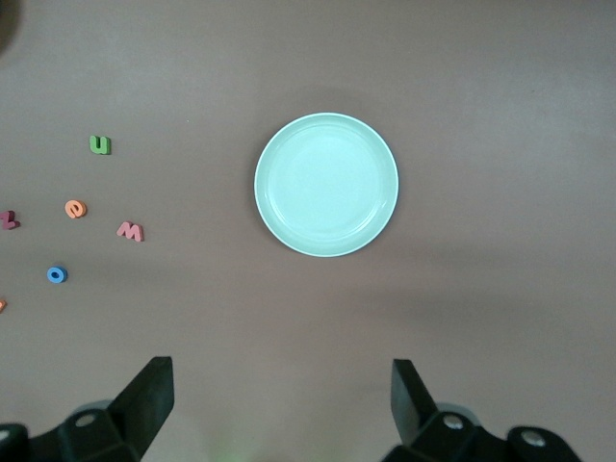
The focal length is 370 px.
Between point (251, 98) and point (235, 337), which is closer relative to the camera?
point (251, 98)

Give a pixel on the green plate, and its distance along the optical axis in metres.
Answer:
[326,185], 0.534 metres

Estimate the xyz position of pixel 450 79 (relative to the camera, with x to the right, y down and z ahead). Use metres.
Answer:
(0.192, -0.209, 0.506)

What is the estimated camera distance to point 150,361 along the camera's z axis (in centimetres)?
14.5

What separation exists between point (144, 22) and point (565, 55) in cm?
56.6

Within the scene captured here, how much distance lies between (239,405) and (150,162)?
1.365ft

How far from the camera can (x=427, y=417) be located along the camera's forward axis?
0.369 feet

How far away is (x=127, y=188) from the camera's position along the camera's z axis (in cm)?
53.8

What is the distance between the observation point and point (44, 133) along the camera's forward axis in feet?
1.705

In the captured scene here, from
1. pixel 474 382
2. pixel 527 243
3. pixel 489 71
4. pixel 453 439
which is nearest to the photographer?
pixel 453 439

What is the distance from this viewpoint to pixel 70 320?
586 mm

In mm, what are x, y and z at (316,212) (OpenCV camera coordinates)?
(8, -30, 542)

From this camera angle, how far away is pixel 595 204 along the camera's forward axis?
0.545 metres

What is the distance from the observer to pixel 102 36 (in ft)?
1.612

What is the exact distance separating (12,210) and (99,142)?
0.171 m

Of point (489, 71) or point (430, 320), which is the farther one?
point (430, 320)

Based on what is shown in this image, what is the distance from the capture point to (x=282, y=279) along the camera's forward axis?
0.570 m

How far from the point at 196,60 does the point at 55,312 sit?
1.459ft
